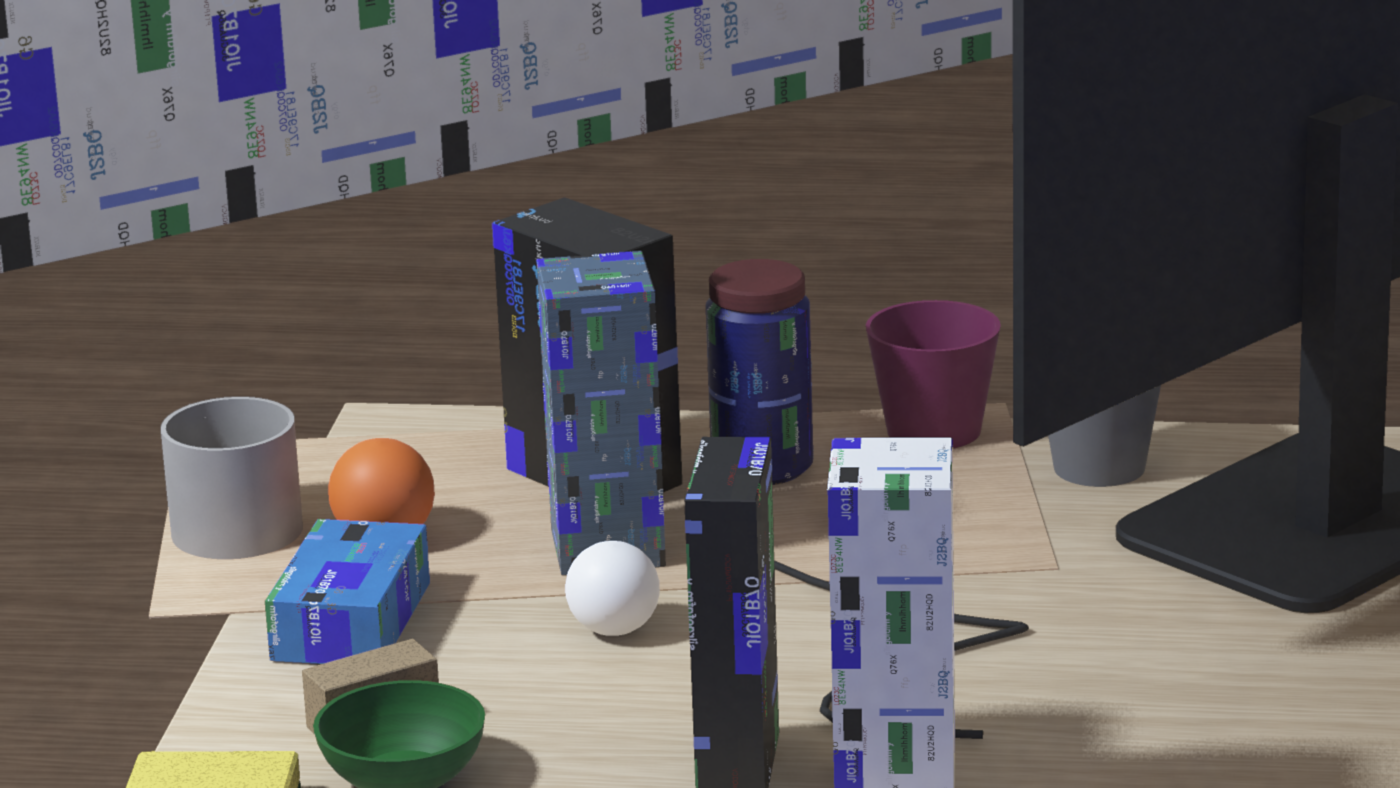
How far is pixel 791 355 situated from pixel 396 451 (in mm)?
262

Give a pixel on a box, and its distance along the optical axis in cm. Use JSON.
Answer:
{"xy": [732, 612], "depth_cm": 208.4}

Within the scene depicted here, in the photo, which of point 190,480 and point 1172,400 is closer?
point 190,480

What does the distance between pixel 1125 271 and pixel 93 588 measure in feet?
7.200

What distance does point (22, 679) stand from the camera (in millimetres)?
4010

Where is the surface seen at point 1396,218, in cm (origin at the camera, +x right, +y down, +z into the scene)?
(43.3, -10.9, 240.2)

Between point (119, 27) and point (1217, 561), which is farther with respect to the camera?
point (119, 27)

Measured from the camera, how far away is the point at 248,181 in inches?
205.82

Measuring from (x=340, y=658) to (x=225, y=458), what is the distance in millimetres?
184

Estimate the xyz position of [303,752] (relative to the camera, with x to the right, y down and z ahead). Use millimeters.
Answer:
(-226, 205, 2204)

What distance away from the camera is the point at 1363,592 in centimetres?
234.0

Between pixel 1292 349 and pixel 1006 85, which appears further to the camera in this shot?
pixel 1006 85

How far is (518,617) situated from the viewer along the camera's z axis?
2354 mm

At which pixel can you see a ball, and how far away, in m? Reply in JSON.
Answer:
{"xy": [612, 588], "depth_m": 2.293}

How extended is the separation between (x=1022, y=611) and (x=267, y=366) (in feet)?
8.334

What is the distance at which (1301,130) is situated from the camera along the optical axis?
7.571 ft

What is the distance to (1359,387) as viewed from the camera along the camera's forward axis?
2376 millimetres

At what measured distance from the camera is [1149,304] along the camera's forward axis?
224.9 centimetres

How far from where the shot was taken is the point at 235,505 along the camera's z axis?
2426mm
